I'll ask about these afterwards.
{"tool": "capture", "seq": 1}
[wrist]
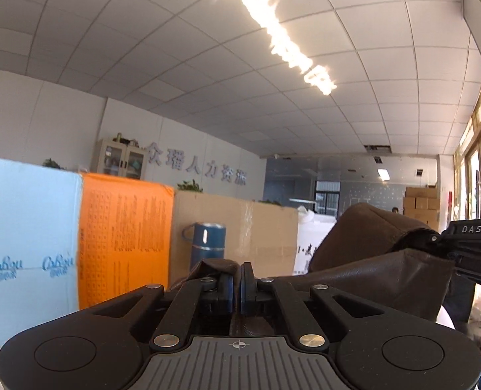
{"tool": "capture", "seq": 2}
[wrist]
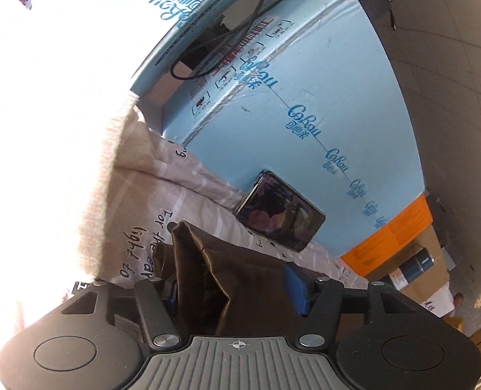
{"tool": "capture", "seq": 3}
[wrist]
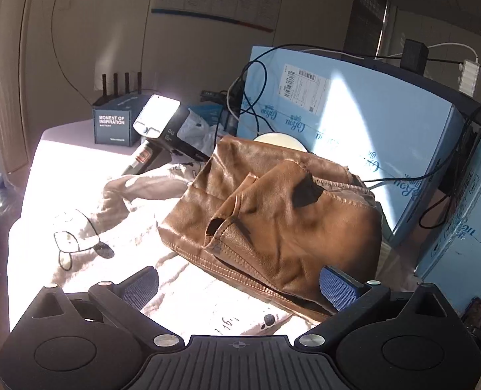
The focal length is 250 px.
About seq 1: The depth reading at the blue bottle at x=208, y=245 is 46.9 centimetres.
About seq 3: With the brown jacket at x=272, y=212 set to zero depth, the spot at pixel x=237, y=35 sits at 156.2 centimetres.
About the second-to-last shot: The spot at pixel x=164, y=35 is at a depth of 19.0 centimetres.
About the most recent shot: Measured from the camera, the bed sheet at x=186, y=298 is 24.9 centimetres away.
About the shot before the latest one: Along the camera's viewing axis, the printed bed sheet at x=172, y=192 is 21.0 centimetres out.
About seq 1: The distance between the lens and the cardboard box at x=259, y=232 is 65.8 centimetres.
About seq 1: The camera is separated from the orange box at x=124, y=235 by 42.4 centimetres.
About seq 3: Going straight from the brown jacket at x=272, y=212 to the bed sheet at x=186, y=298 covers 14.1 centimetres.
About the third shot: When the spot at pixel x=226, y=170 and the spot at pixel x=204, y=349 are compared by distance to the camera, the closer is the spot at pixel x=204, y=349.
